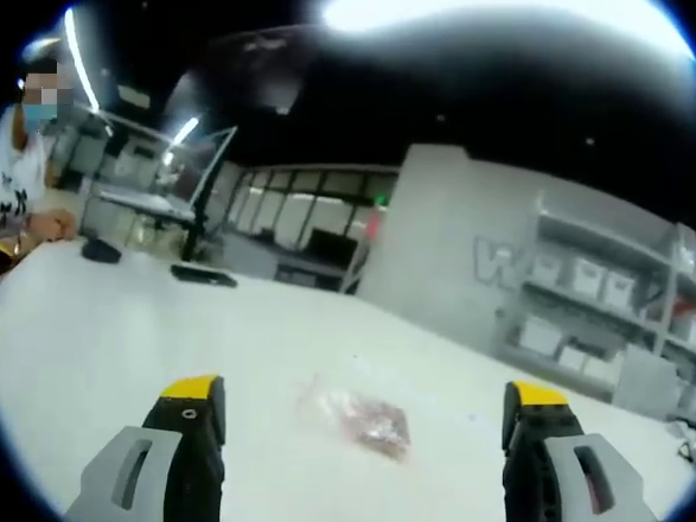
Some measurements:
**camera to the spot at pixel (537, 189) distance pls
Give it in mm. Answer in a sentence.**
The spot at pixel (537, 189) appears at a camera distance of 2453 mm.

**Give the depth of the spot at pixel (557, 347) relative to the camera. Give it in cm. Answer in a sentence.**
From where the picture was taken, the spot at pixel (557, 347) is about 181.7 cm away.

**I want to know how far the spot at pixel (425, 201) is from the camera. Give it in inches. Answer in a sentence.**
The camera sees the spot at pixel (425, 201) at a depth of 124.6 in.

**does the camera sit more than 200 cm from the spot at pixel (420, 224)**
Yes.

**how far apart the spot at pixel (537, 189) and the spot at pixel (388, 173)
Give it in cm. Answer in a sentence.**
The distance of the spot at pixel (537, 189) from the spot at pixel (388, 173) is about 246.7 cm.

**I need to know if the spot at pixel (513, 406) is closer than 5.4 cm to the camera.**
No.

